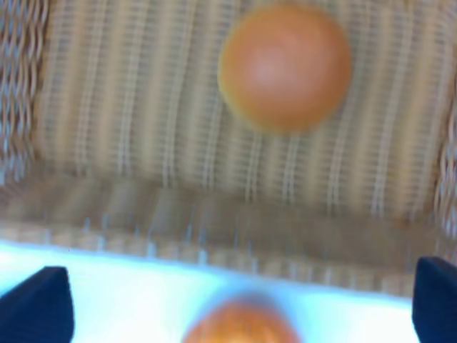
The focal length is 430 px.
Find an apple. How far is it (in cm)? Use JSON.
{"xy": [285, 66], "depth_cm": 20.7}
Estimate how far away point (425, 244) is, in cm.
22.4
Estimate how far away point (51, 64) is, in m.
0.25
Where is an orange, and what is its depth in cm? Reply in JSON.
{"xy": [239, 328], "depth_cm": 22.8}
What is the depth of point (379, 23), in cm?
25.1
